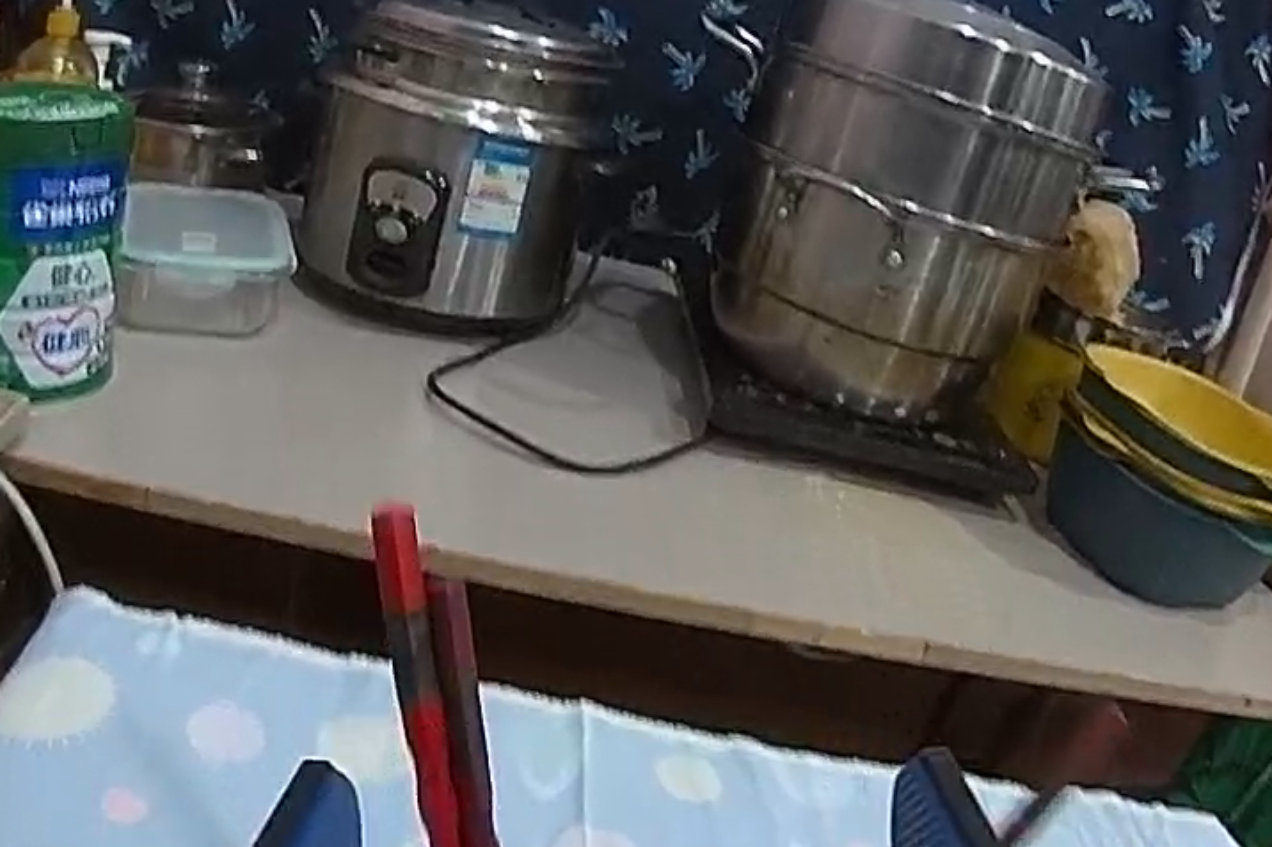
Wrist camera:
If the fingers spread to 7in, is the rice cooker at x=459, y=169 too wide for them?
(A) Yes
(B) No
A

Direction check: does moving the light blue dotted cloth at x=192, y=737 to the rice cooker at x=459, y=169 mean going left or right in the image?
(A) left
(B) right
B

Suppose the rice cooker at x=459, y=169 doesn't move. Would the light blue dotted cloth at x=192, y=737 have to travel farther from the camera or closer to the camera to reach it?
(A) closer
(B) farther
B

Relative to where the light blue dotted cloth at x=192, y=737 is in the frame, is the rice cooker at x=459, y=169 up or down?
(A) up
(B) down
A

